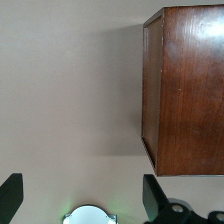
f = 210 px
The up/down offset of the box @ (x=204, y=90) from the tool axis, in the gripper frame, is three inches up.
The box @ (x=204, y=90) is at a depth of sixteen inches.
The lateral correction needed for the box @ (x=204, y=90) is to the right.
